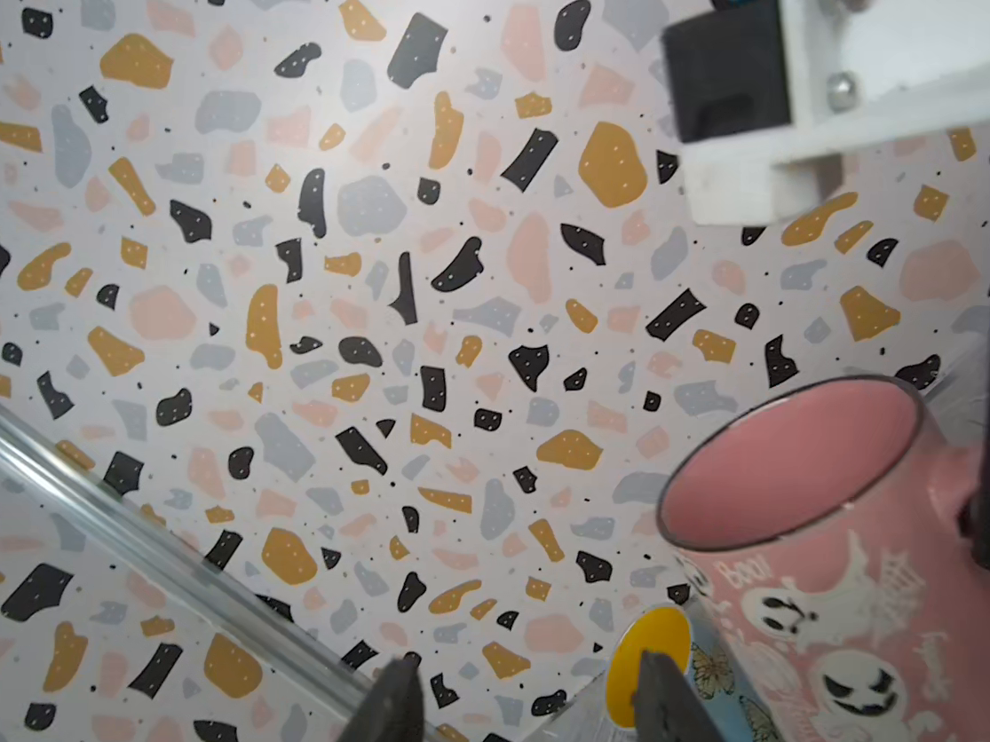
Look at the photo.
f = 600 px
(1) From the wrist camera view, how far is the blue mug @ 727,694 from the fingertips, in mm?
Solution: 349
